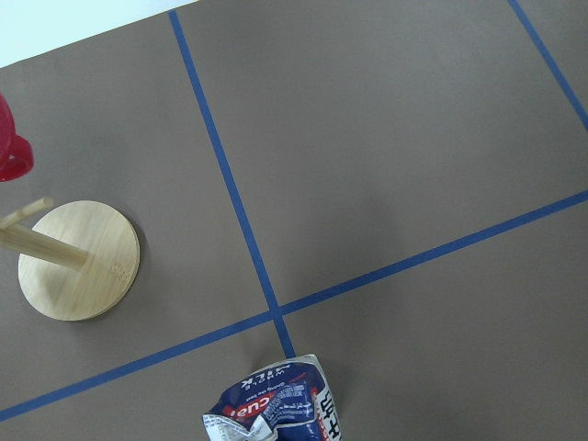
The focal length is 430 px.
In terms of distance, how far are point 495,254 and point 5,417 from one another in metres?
0.52

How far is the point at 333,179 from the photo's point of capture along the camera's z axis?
0.47 m

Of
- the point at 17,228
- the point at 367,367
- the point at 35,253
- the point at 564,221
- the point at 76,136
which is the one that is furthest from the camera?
the point at 76,136

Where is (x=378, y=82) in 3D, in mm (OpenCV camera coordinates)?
(97, -163, 495)

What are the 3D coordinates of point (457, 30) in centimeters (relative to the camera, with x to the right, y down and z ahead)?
(19.4, -22.9, 50.8)

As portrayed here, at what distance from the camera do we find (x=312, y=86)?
19.59 inches

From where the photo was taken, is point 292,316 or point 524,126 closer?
point 292,316

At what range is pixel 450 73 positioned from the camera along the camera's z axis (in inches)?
19.46

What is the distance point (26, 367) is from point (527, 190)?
55.2 centimetres

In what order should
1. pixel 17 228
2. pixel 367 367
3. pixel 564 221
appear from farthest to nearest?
pixel 564 221 → pixel 367 367 → pixel 17 228

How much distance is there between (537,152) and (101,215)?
1.560 ft

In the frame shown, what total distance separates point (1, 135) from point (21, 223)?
0.30 meters

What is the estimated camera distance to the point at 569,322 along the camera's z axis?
42.0cm

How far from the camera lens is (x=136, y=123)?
495 millimetres

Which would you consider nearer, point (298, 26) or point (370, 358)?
point (370, 358)

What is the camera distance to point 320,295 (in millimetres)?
438

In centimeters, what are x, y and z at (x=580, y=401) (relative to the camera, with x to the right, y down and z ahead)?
(27.1, 17.0, 40.2)

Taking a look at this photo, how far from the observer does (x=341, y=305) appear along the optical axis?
0.43 m

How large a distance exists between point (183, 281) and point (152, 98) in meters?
0.22

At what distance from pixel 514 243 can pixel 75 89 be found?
526mm

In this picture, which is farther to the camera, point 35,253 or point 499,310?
point 499,310

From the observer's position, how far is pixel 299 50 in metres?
0.51

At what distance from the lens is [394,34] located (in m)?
0.51
